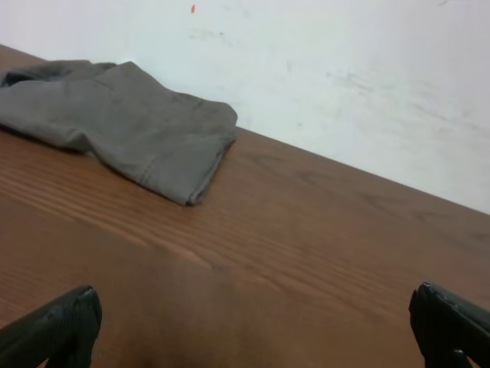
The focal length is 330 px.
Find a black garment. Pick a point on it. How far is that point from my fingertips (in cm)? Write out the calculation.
Where the fingertips would meet: pixel (253, 301), depth ~ 9.5 cm
Black garment: pixel (96, 108), depth ~ 43.9 cm
Forward = object depth - fingertip depth = 43.9 - 9.5 = 34.4 cm
Right of the fingertips ~ -21.3 cm
Down from the fingertips ~ -13.4 cm
Distance = sqrt(forward**2 + right**2 + down**2) = sqrt(34.4**2 + (-21.3)**2 + (-13.4)**2) = 42.6 cm
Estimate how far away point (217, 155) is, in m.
0.456
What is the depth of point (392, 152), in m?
0.602
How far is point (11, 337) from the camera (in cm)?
6.3
